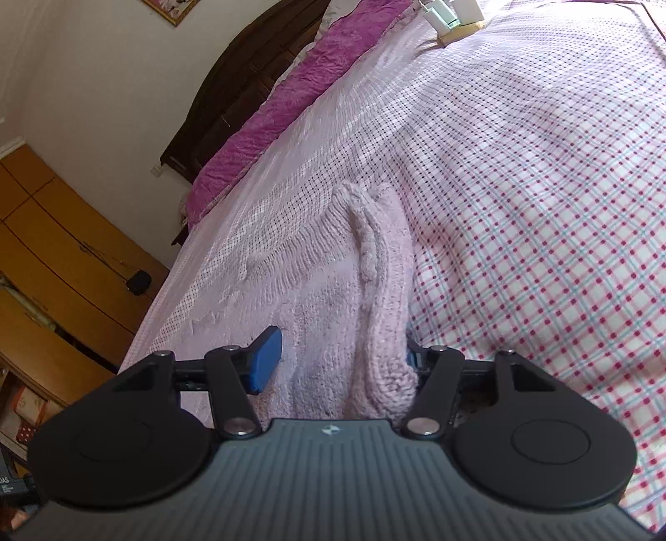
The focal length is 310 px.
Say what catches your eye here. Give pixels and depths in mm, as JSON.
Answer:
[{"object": "headboard", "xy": [233, 96], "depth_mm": 1759}]

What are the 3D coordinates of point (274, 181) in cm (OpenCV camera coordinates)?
(-12.9, -17.5, 65.5)

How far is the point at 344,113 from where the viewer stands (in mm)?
605

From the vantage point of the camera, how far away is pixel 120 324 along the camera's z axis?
1.962 meters

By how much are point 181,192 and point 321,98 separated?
158.2 cm

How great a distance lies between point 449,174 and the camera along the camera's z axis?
188 mm

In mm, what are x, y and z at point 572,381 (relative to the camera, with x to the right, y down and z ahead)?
(74, 37, 70)

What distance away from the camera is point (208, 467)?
1.73 inches

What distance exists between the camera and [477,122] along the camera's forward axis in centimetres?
19.8

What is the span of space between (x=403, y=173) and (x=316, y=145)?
0.401 metres

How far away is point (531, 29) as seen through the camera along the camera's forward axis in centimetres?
23.5

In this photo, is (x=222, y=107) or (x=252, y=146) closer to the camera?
(x=252, y=146)

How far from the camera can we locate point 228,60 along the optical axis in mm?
1619

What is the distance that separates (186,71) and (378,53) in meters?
1.464

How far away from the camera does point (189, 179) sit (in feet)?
6.941

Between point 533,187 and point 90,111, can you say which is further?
point 90,111

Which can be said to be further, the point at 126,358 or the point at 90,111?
the point at 90,111

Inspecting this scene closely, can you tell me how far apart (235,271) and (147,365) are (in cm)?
33.3
